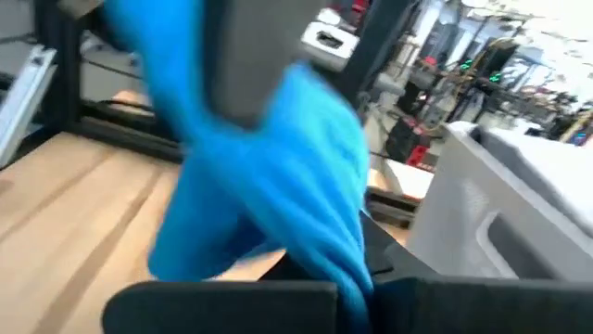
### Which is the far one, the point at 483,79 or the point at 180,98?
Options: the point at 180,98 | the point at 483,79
the point at 483,79

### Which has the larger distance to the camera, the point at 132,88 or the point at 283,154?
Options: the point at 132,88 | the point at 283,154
the point at 132,88

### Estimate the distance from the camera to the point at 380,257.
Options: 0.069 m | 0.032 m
0.069 m

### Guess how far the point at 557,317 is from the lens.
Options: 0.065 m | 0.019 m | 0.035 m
0.035 m

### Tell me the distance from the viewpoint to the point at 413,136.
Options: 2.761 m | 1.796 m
2.761 m

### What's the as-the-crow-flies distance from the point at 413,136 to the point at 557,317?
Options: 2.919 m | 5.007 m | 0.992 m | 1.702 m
2.919 m

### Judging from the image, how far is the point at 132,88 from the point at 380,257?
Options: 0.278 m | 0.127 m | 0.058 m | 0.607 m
0.607 m

